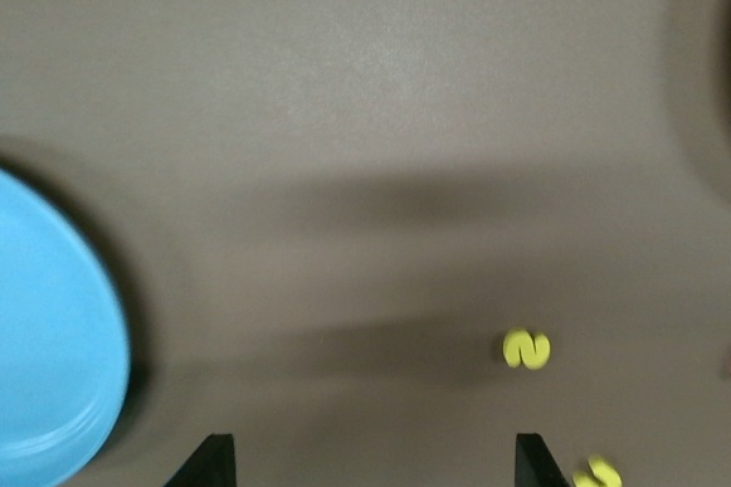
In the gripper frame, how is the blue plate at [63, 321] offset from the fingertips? Left by 17.1 cm; up by 2.2 cm; forward by 9.3 cm.
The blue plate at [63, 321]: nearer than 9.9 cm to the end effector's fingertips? No.
